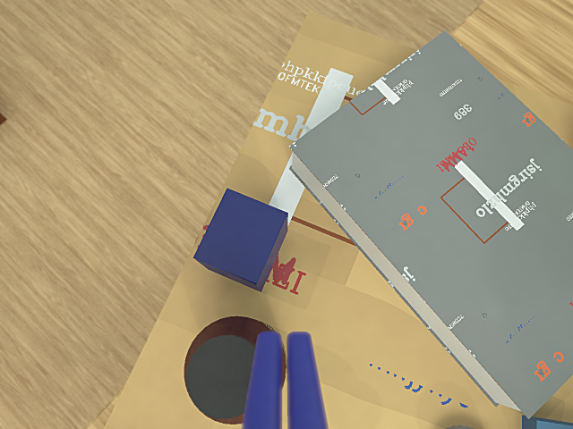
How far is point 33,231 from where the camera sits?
1173 millimetres

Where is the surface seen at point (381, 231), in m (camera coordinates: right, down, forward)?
(0.056, 0.010, 0.243)

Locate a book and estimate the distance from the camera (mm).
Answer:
[458,214], 246 mm

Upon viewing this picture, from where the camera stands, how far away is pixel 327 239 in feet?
0.914

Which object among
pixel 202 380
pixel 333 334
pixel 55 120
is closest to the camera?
pixel 202 380

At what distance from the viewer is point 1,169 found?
4.007 ft

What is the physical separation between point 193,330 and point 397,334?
0.128 metres

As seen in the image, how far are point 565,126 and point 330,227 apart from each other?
0.187m

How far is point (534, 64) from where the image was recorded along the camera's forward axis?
31.6 cm

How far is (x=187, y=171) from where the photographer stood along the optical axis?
4.009 ft

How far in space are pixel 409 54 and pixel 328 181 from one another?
0.139 m

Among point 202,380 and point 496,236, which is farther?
point 496,236

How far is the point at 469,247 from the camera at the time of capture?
24.1 centimetres

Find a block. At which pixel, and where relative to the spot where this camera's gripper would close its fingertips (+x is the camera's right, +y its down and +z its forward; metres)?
(243, 239), offset (-0.023, -0.017, 0.140)

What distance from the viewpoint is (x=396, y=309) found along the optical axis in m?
0.267

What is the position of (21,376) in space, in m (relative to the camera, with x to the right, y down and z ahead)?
(-0.678, 0.417, 1.071)

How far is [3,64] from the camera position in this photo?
131.4 centimetres

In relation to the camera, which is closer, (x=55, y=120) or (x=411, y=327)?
(x=411, y=327)

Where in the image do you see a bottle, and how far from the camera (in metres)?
(224,367), 0.160 metres

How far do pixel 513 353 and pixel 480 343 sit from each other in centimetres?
1.8
